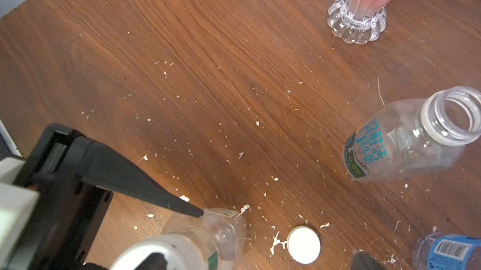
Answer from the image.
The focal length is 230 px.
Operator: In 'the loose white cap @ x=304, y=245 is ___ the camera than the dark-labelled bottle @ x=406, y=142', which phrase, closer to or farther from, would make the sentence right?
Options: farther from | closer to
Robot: farther from
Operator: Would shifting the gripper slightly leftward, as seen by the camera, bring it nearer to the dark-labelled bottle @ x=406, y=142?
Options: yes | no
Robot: no
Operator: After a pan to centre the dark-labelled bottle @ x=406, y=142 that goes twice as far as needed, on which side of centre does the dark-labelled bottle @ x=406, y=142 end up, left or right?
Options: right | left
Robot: left
